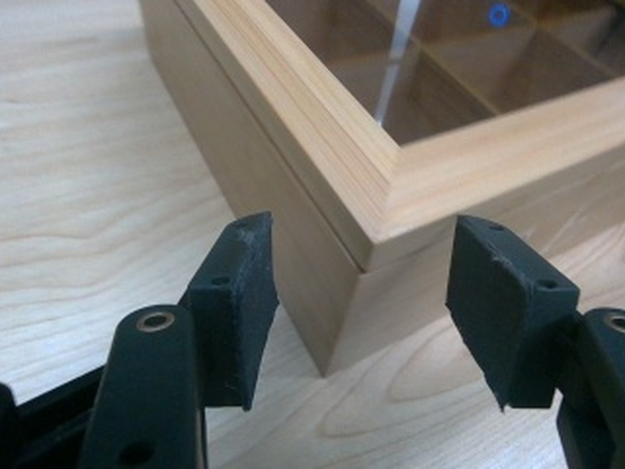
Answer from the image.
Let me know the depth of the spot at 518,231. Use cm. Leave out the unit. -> 13.1
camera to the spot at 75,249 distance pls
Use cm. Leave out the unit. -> 18.3
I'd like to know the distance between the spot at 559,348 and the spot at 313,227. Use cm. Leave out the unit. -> 6.5
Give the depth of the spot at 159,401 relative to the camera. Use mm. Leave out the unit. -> 53
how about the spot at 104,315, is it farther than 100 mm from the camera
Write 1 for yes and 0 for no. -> 1
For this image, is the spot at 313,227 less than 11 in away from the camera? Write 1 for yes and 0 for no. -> 1
